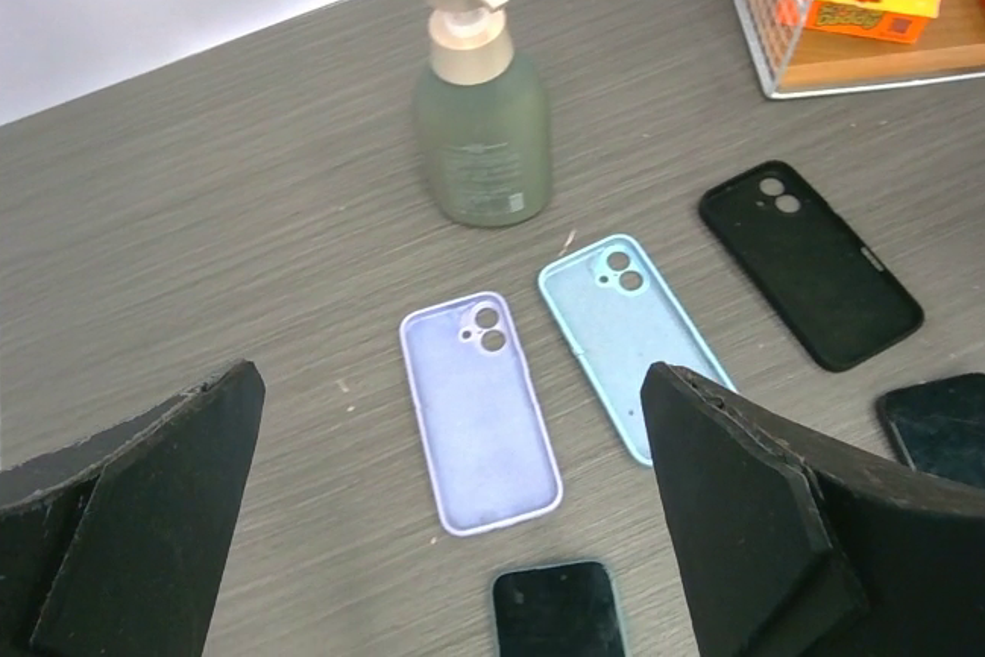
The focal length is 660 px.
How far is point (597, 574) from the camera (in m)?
0.37
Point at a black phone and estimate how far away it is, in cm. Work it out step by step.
Position in the image: (557, 618)
Edges: (494, 620), (617, 607)
Size in the image = sqrt((617 - 494)**2 + (620 - 607)**2) = 124 px
Physical size ~ 6.8 cm
Depth = focal length * physical size / size in the image = 660 * 6.8 / 124 = 36.2 cm
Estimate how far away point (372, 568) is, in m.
0.39
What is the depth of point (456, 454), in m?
0.41
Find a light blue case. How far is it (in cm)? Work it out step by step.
Position in the image: (629, 330)
Edges: (586, 373), (682, 309)
Size in the image = sqrt((682 - 586)**2 + (373 - 309)**2) = 115 px
Physical size ~ 7.8 cm
Depth = focal length * physical size / size in the image = 660 * 7.8 / 115 = 44.8 cm
